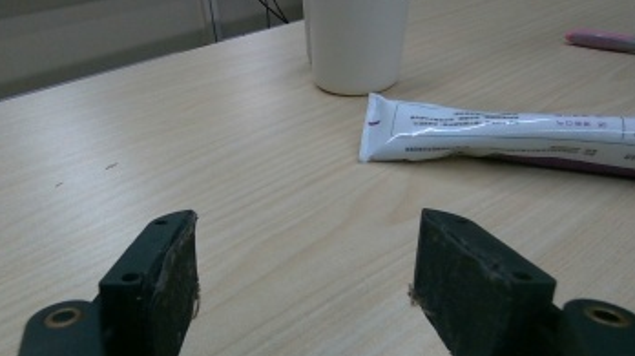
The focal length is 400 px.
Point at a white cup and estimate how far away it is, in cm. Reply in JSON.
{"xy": [354, 17], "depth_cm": 26.8}
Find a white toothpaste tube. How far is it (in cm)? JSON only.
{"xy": [413, 130], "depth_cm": 21.8}
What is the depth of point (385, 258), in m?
0.17
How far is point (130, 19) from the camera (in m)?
1.40
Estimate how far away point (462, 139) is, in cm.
20.7
